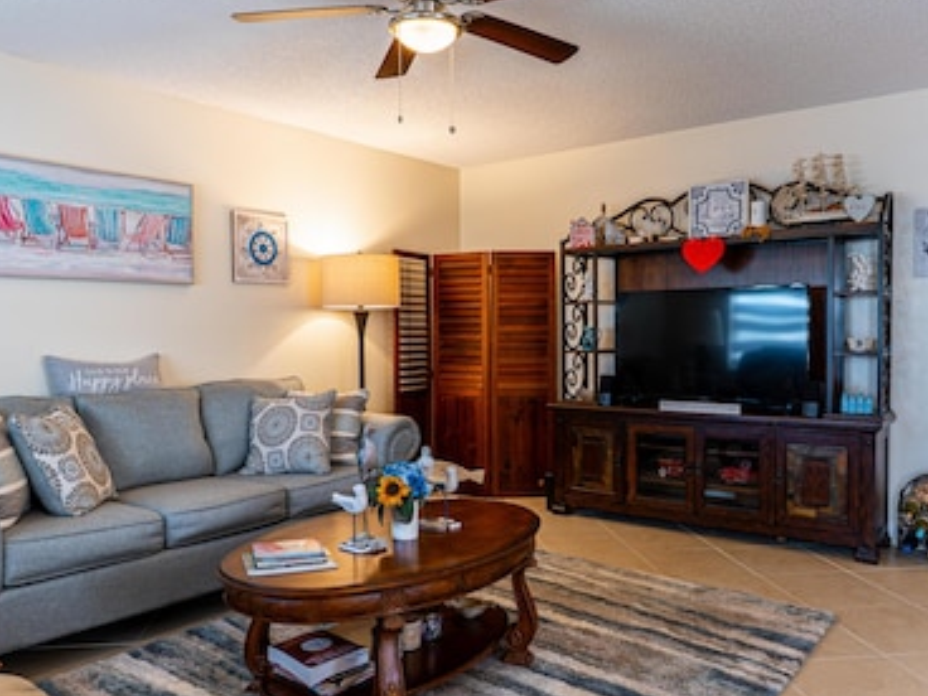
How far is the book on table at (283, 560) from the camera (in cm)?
235.7
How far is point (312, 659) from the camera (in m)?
2.520
